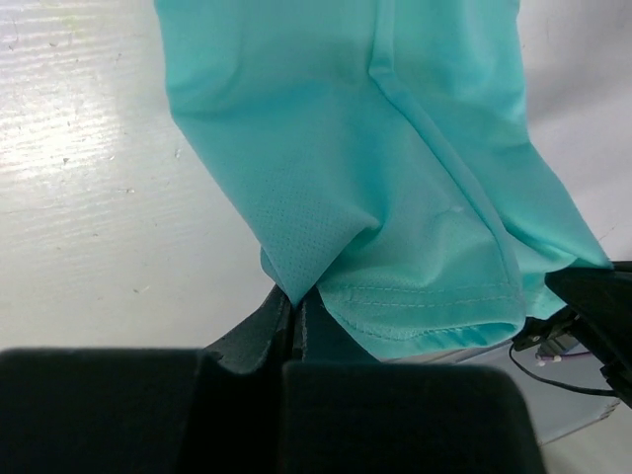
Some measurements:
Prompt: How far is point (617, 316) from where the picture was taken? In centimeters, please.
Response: That's 18.4 centimeters.

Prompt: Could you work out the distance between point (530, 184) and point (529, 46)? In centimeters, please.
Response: Straight line: 11.1 centimeters.

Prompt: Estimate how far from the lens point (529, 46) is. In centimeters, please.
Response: Roughly 25.1 centimeters.

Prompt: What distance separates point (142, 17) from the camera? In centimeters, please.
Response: It's about 17.5 centimeters away.

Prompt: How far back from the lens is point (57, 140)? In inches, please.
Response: Maybe 7.6 inches.

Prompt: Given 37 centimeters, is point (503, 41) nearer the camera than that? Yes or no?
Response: Yes.

